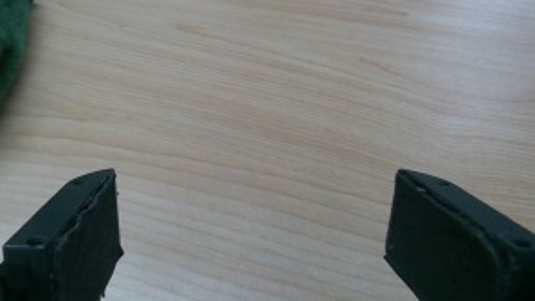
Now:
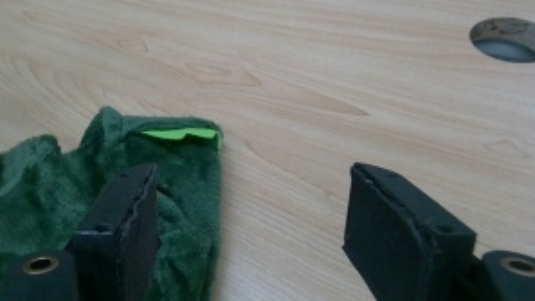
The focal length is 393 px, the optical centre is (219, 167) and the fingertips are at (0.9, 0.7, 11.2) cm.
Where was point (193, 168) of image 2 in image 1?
out of view
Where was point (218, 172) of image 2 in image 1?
[24, 7]
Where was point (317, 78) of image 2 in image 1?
out of view
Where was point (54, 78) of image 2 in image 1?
out of view
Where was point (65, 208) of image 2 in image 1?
out of view
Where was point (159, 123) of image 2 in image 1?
out of view
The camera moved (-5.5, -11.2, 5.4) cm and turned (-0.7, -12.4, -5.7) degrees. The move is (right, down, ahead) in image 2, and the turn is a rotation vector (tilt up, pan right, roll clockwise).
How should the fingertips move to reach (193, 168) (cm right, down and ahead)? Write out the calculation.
Same point in image 1: out of view, so can't triangulate
Estimated depth ≈ 20.0 cm
Right of the camera = (x - centre x) * depth / focal length = (193 - 219) * 20.0 / 393 = -1.3 cm
Down from the camera = (y - centre y) * depth / focal length = (168 - 167) * 20.0 / 393 = 0.1 cm
Offset = (right, down, depth) - fingertips = (-1.3, 0.1, 20.0) - (0.9, 0.7, 11.2) = (-2.2, -0.6, 8.8) cm
Between the fingers? no
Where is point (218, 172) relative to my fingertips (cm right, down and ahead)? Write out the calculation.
Same point in image 1: (24, 7)
Lens distortion: small
Corrected for the turn = (24, 7) rotated by (0.7, 12.4, 5.7) degrees = (136, 0)
Disparity in y = 0 - 172 = -172 px
Pixels from centre = 0 - 167 = -167 px
Depth = (focal length * move down - pixels from centre * move ahead) / disparity = (393 * (-11.2) - (-167) * 5.4) / (-172) = (-4401.6 - (-901.8)) / (-172) = -3499.8 / (-172) = 20.3 cm
Right of the camera = (x - centre x) * depth / focal length = (218 - 219) * 20.3 / 393 = -0.1 cm
Down from the camera = (y - centre y) * depth / focal length = (172 - 167) * 20.3 / 393 = 0.3 cm
Offset = (right, down, depth) - fingertips = (-0.1, 0.3, 20.3) - (0.9, 0.7, 11.2) = (-1.0, -0.4, 9.1) cm
Between the fingers? no
